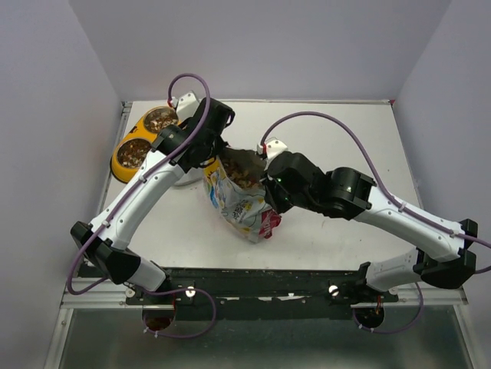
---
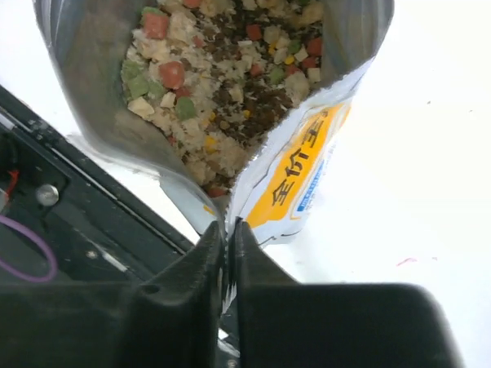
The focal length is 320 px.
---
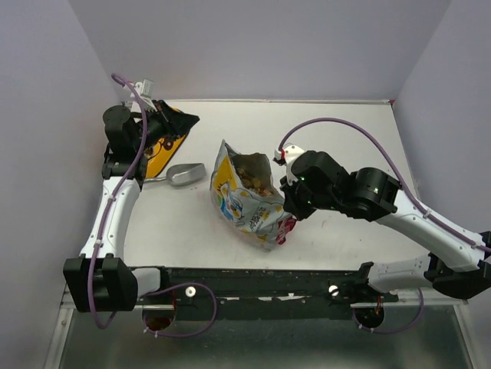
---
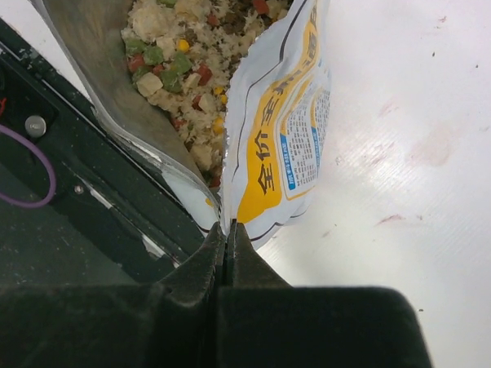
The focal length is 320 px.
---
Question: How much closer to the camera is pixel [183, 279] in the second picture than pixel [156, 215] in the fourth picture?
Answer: 35.1 cm

